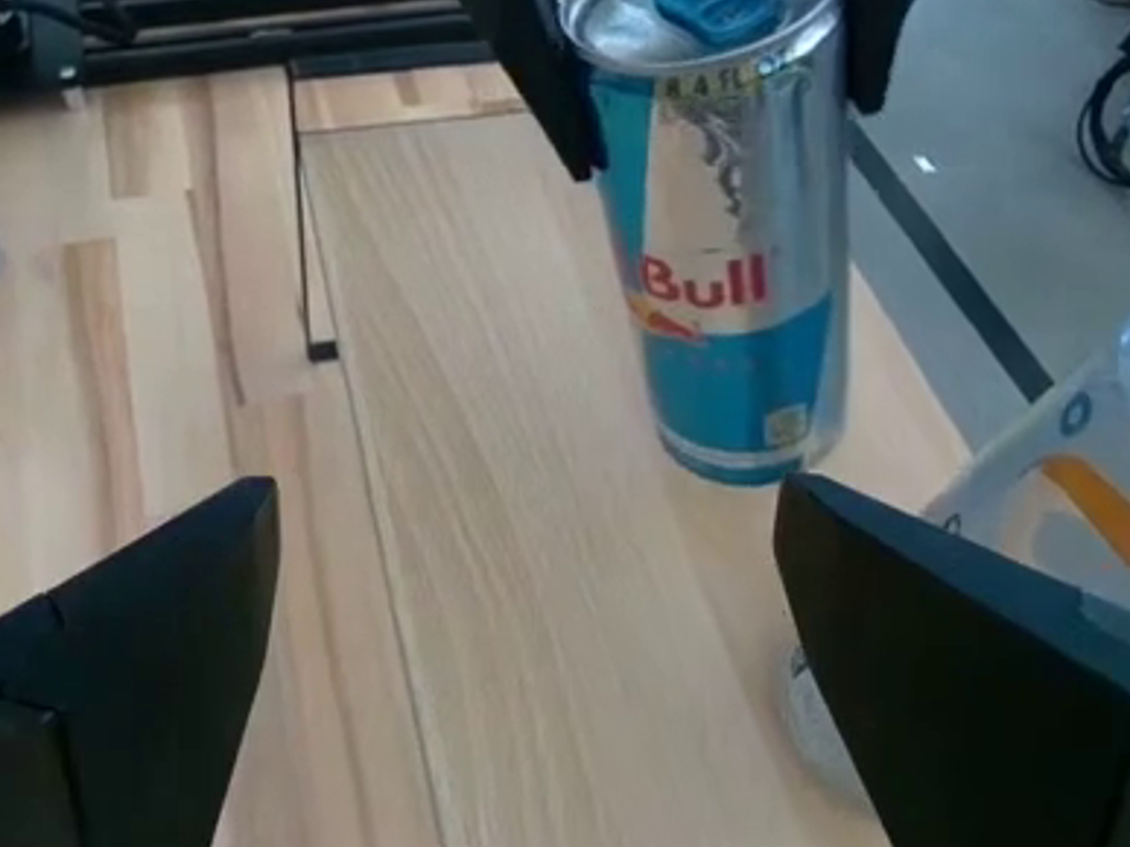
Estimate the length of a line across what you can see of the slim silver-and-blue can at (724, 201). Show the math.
True span ≈ 5.0 cm
Edge pixels: (604, 206), (846, 197)
Span in pixels = √((846 - 604)² + (206 - 197)²) = 242 px
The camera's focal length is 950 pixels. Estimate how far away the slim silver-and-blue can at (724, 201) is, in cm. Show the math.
Depth = focal length × true span / span in pixels = 950 × 5.0 / 242 = 19.6 cm
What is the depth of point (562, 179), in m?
0.370
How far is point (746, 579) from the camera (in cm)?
27.9
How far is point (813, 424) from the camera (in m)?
0.244
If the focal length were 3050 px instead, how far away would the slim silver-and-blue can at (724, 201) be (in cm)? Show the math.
Depth = focal length × true span / span in pixels = 3050 × 5.0 / 242 = 63.0 cm
